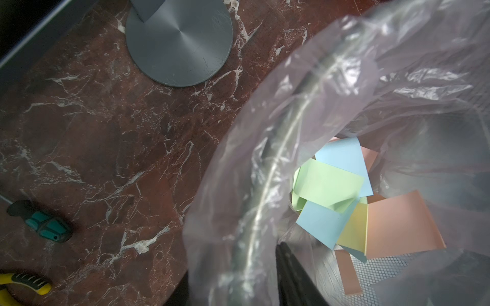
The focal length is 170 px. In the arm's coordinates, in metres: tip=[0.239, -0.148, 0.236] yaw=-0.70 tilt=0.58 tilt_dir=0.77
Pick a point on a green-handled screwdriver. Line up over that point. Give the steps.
Green-handled screwdriver: pixel (41, 225)
Going straight down, the gripper lands at: (236, 195)
Offset right in the picture ≈ -0.308 m
Offset up in the picture ≈ -0.038 m
Picture right, in the arm's axes = (cos(yaw), sin(yaw)) = (cos(-0.70), sin(-0.70)) = (0.765, -0.644)
Picture up, in the arm's axes = (-sin(yaw), cos(yaw)) = (0.644, 0.765)
Move = offset right × picture right + offset up × picture up = -0.308 × (0.765, -0.644) + (-0.038) × (0.644, 0.765) = (-0.260, 0.169) m
Target = tip + move = (0.239, -0.148) + (-0.260, 0.169) = (-0.021, 0.021) m
Distance to move = √((-0.260)² + 0.169²) = 0.310 m
Already lined up (within 0.02 m)? 0.310 ≥ 0.02, so no
